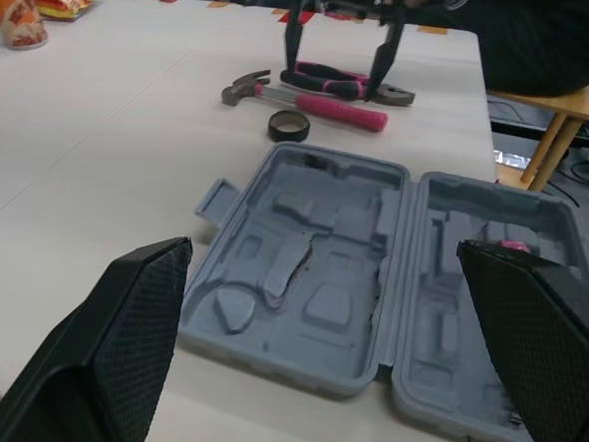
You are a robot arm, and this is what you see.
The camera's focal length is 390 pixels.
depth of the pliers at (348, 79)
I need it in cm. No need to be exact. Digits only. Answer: 46
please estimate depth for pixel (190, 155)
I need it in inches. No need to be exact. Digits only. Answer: 14
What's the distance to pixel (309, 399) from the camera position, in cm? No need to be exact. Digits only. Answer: 21
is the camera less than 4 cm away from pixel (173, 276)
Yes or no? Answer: No
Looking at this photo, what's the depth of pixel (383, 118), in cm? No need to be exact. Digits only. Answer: 40
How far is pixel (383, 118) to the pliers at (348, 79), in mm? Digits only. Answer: 88
